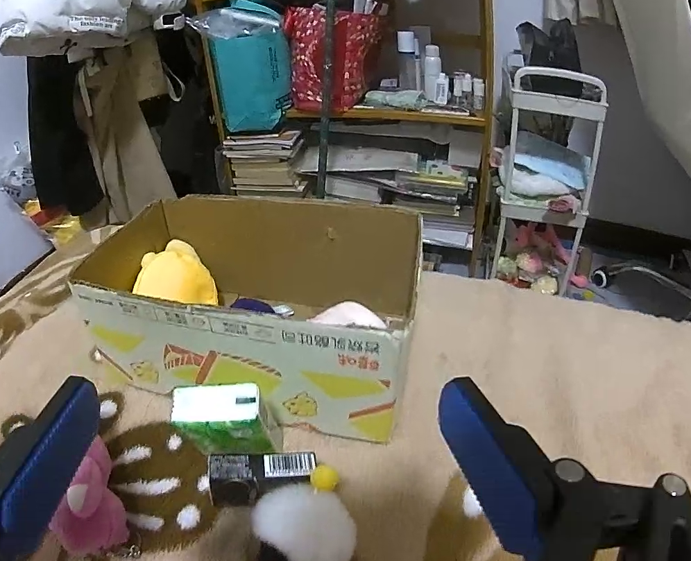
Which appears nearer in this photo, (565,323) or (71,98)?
(565,323)

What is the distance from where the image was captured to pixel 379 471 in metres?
0.277

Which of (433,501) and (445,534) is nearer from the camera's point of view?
(445,534)

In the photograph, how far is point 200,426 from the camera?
0.224 metres

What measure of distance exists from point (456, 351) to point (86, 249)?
51.7cm

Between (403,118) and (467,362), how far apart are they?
0.722 meters

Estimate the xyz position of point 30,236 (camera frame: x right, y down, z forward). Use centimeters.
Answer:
(-98.2, -13.1, 107.7)

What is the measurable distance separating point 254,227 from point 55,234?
1.009m

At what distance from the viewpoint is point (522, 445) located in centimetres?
8.2

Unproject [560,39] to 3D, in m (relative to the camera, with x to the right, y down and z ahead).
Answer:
(0.415, -0.422, 0.623)

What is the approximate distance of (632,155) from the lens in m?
1.040

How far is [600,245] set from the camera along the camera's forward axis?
121.2 centimetres

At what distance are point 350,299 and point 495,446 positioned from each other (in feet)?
1.035

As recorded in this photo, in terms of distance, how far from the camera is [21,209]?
941 millimetres

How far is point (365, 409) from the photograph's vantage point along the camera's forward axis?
0.271 meters

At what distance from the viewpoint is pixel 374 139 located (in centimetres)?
105.0

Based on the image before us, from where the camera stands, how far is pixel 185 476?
0.267 m

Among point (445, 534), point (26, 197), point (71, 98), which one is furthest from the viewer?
point (26, 197)

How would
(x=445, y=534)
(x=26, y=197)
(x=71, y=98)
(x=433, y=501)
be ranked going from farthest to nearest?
(x=26, y=197) > (x=71, y=98) > (x=433, y=501) > (x=445, y=534)

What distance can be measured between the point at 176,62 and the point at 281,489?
116.8 cm

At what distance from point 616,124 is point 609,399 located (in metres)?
1.049

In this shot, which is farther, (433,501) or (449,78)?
(449,78)

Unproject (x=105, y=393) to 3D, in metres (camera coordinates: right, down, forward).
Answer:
(-0.200, 0.100, 0.315)
